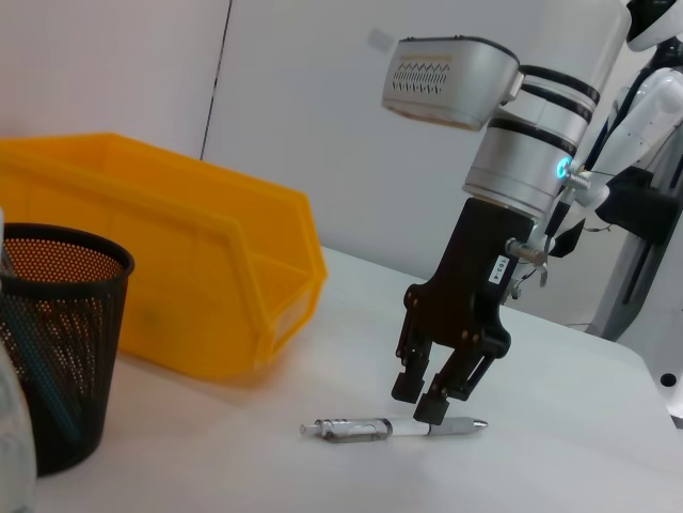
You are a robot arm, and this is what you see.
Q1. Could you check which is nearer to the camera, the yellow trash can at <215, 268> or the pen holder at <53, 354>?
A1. The pen holder is closer.

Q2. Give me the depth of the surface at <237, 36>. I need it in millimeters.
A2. The camera is 833 mm from the surface at <237, 36>.

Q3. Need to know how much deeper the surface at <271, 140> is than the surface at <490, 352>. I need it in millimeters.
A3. 471 mm more distance.

